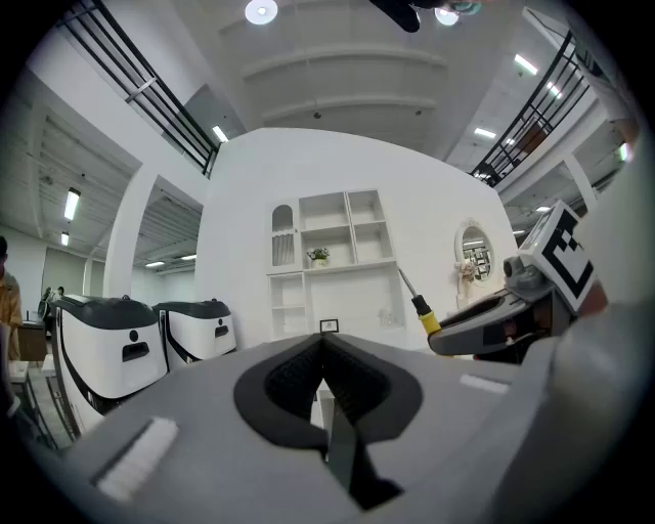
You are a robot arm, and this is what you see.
**Question:** please estimate depth for the spot at 447,272
Give it in metres.
**Answer:** Around 1.27 meters

**Question:** quick check: the spot at 457,191 or the spot at 441,154 closer to cam?
**Answer:** The spot at 457,191

**Question:** What's the camera depth reading for the spot at 352,125, in metres?
**Answer:** Around 2.92 meters

**Question:** Need depth of the spot at 399,228 from the camera. Give it in metres.
**Answer:** Around 1.40 meters

**Question:** In the actual world, the spot at 296,158 is how far from the spot at 457,191, in metres?
**Answer:** Around 2.02 meters

**Question:** Which has the larger distance to the camera, the spot at 375,250 or the spot at 296,158?
**Answer:** The spot at 296,158

